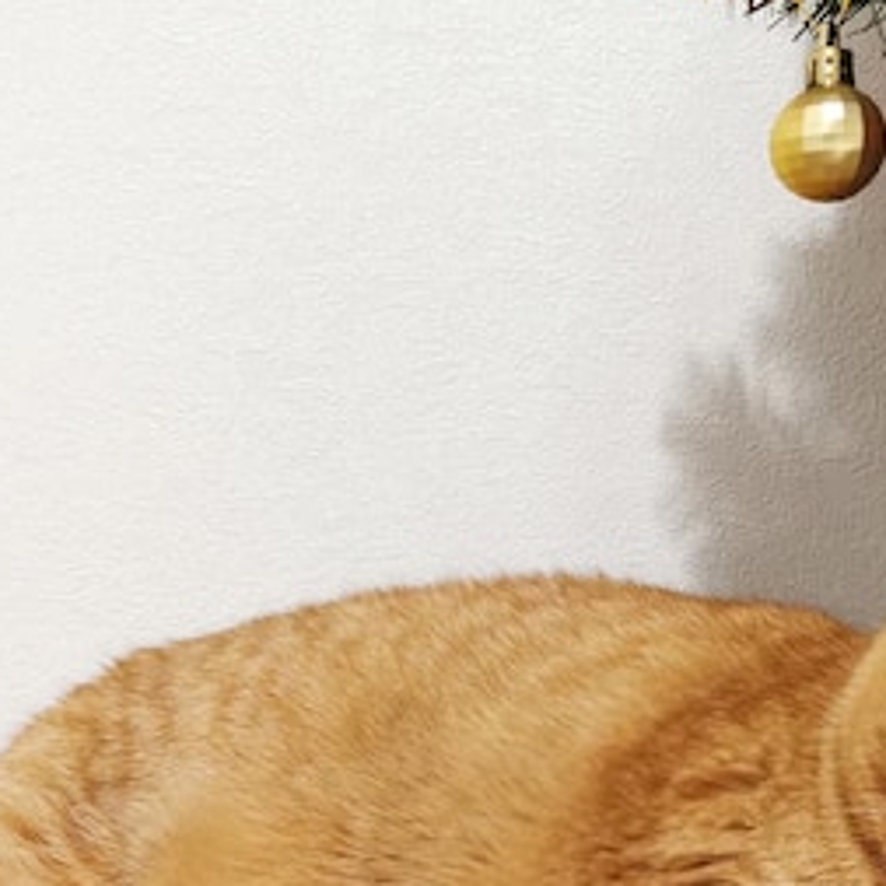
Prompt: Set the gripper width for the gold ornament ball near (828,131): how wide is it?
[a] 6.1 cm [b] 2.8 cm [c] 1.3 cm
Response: [b]

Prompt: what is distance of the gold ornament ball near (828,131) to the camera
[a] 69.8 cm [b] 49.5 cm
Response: [a]

